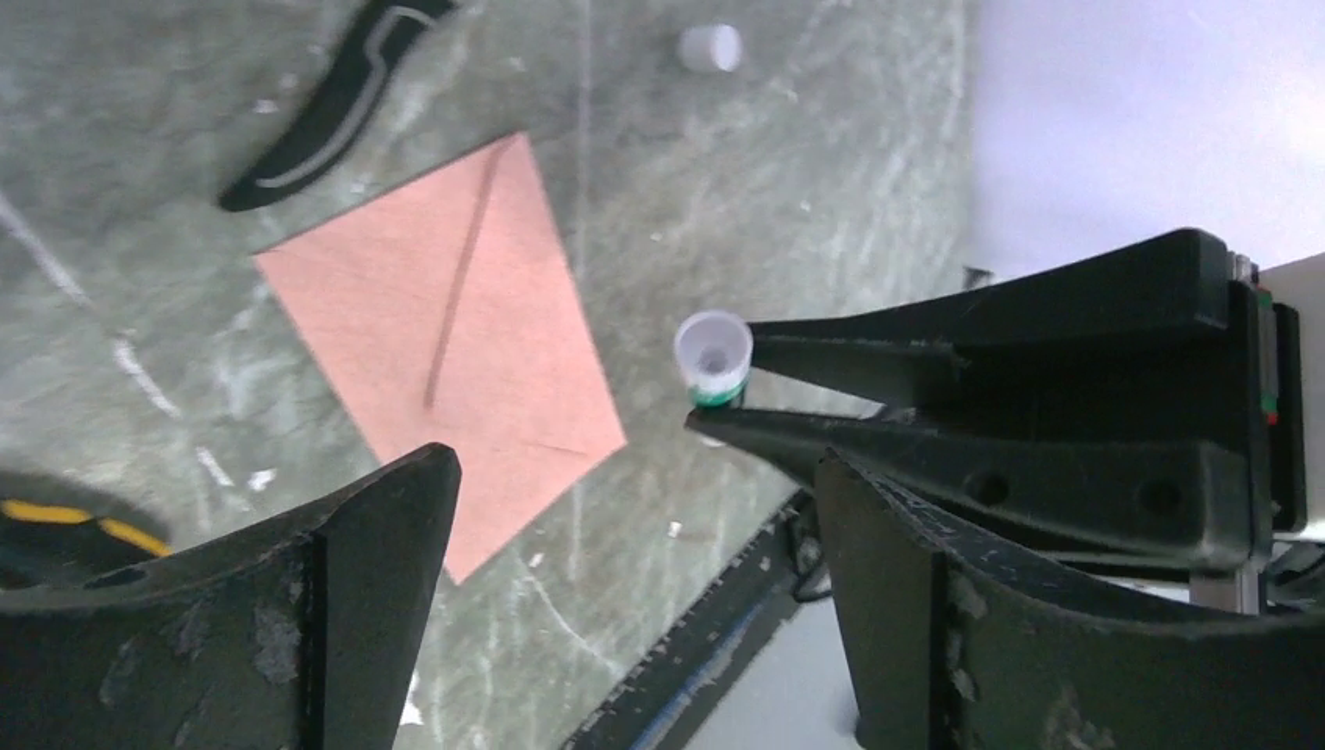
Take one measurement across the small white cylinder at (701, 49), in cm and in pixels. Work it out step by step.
Real size ≈ 2.9 cm
Edge pixels: (678, 49), (741, 49)
Size in pixels = 741 - 678 = 63 px
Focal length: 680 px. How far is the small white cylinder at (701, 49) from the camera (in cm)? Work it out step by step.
Distance = focal length * real size / size in pixels = 680 * 2.9 / 63 = 31.3 cm
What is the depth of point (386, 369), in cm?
25.2
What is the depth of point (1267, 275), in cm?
14.7
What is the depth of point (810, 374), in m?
0.203
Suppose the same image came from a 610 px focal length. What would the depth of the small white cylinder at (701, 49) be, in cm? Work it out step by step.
Distance = focal length * real size / size in pixels = 610 * 2.9 / 63 = 28.1 cm
